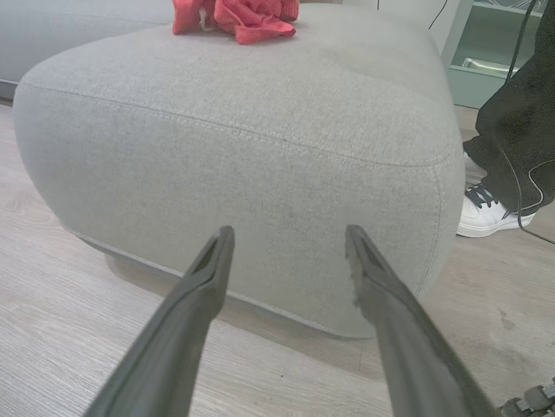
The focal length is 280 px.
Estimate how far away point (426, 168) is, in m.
0.242
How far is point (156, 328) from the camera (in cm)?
6.9
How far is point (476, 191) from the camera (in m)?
0.673
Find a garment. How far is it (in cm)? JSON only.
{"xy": [552, 113], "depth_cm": 52.8}
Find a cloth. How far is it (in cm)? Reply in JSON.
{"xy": [254, 19], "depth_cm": 34.5}
